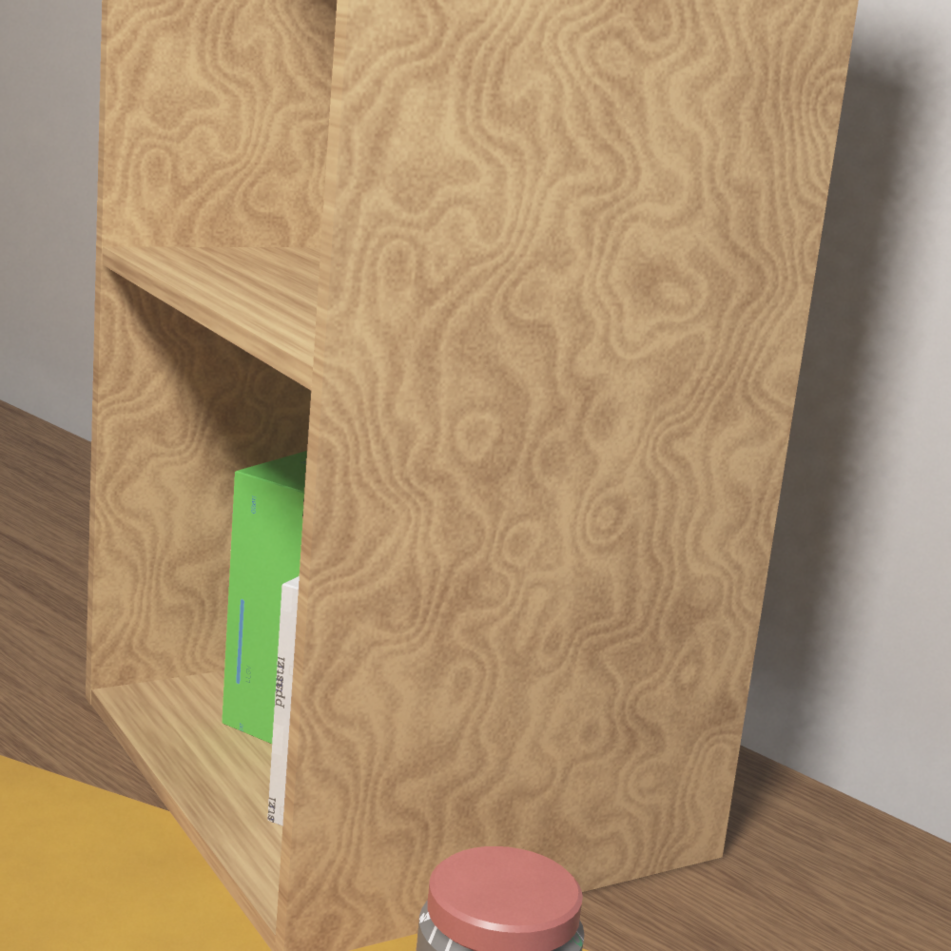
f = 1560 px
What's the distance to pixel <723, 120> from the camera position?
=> 761 millimetres.
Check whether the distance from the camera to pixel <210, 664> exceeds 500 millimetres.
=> Yes.
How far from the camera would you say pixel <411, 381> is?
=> 715 millimetres.
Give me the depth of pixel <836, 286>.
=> 1061 millimetres.
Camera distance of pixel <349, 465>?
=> 711 millimetres.
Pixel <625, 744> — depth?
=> 854 millimetres.
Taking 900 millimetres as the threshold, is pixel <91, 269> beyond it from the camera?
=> Yes.
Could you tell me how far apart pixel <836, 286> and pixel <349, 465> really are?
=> 479 millimetres.
